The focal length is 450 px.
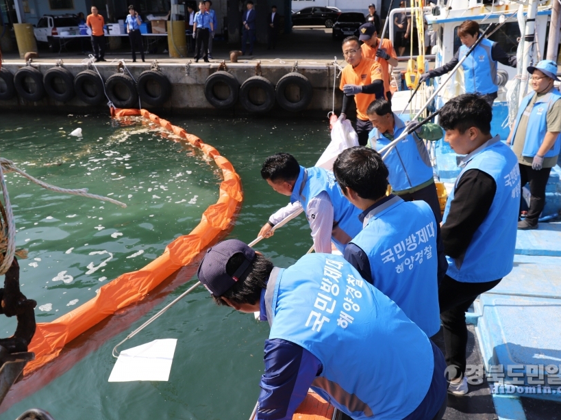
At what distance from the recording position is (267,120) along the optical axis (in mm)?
12560

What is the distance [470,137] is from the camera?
2.27 meters

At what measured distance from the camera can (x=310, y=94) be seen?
39.1ft

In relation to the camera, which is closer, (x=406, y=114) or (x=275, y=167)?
(x=275, y=167)

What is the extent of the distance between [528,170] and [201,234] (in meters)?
3.69

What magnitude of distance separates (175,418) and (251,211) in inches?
144

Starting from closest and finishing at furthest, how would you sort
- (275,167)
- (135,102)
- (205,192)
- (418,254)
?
1. (418,254)
2. (275,167)
3. (205,192)
4. (135,102)

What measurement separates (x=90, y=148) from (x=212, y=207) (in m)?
5.26

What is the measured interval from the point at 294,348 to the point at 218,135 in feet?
33.8

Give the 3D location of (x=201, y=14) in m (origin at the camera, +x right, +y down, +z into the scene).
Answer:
(-2.32, -5.73, 13.14)

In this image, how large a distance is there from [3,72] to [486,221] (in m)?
15.6

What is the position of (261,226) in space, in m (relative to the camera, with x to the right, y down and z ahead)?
(-0.26, 0.22, 6.05)

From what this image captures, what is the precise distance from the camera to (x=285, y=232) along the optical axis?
19.1ft

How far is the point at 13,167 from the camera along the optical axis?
68.4 inches

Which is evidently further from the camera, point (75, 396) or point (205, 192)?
point (205, 192)

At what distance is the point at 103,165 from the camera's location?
347 inches

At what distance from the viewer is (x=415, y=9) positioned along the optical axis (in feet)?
25.7

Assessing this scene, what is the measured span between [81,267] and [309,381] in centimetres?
457

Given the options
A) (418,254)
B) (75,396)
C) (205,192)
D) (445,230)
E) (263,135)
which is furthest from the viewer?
(263,135)

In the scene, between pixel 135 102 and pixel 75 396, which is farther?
pixel 135 102

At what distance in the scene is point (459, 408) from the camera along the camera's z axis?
2448 mm

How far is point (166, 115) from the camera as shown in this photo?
43.9ft

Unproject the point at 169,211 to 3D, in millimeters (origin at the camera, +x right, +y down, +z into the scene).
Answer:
(-1640, 15, 6684)
